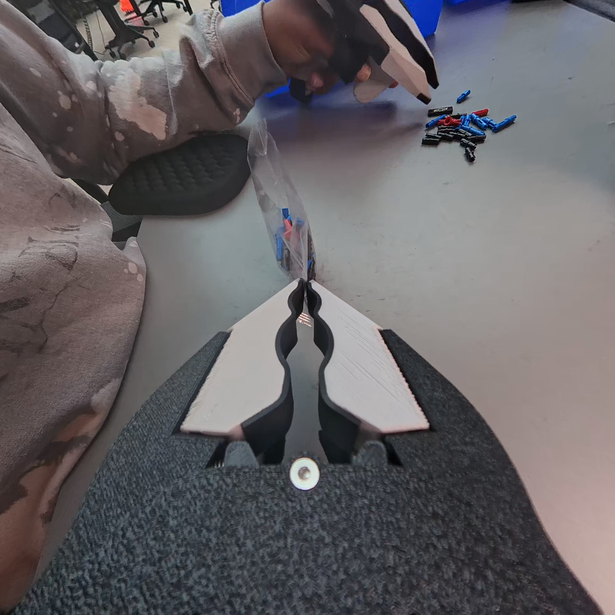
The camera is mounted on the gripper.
Could you estimate how far the point at (290, 320) is from the camera? Answer in mm. Number only.
Answer:
101
Check if the point at (401, 223) is closer to camera than the point at (226, 203). Answer yes or no.
Answer:
Yes.
Give me the direct distance from the point at (572, 492) to the point at (226, 203). Answer in mm. Number only.
Answer:
337
Which is farther from the spot the photo was taken from, the point at (572, 492) or the point at (203, 264)?
Answer:
point at (203, 264)
